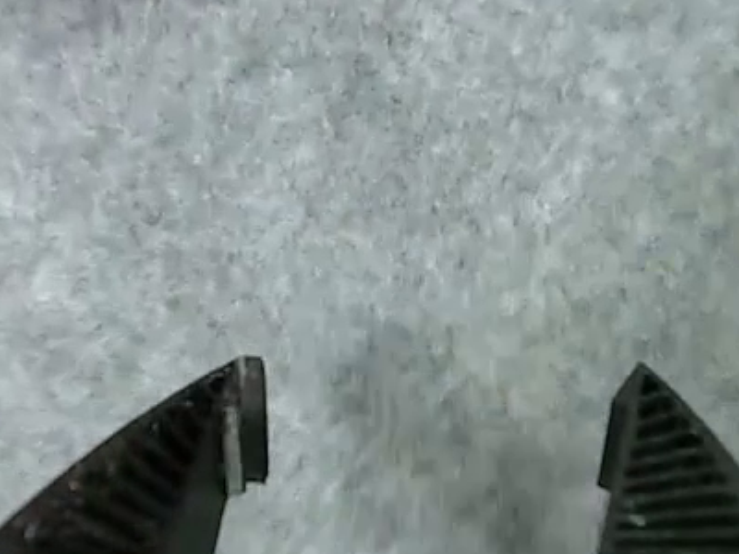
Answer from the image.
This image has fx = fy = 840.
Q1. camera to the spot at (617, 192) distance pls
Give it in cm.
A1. 19.0 centimeters.

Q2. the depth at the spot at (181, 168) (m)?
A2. 0.186 meters.

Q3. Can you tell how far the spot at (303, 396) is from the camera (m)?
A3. 0.194 meters.

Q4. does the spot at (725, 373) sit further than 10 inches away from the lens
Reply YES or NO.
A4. NO.

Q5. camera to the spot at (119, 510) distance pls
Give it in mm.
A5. 98 millimeters.

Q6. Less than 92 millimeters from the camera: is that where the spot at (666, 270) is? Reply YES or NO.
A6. NO.

